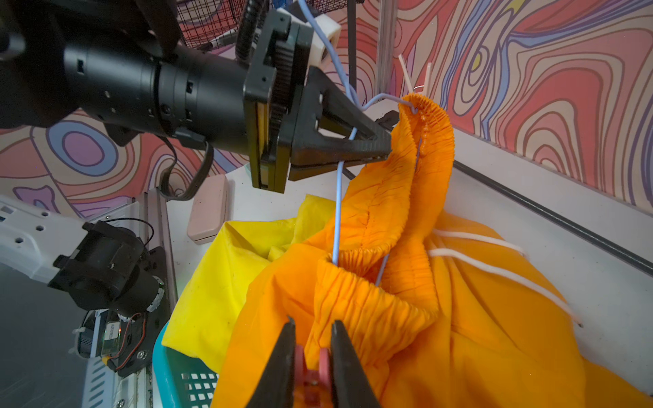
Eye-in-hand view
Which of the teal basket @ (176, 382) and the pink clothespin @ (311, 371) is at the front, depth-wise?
the pink clothespin
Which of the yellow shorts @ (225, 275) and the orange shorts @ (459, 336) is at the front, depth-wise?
the orange shorts
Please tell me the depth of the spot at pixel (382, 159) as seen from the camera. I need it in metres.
0.18 m
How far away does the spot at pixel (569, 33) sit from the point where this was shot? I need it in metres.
0.39 m
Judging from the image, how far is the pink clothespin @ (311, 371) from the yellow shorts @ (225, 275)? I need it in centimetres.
20 cm
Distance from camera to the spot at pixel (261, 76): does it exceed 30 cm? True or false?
false
